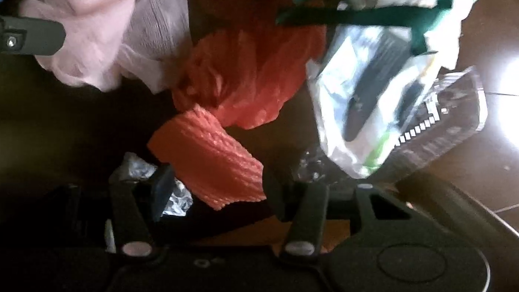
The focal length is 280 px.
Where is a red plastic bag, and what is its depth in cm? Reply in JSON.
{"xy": [240, 73], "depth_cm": 17.7}
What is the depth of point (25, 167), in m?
0.29
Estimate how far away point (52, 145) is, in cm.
27.6
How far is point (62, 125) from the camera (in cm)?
26.8
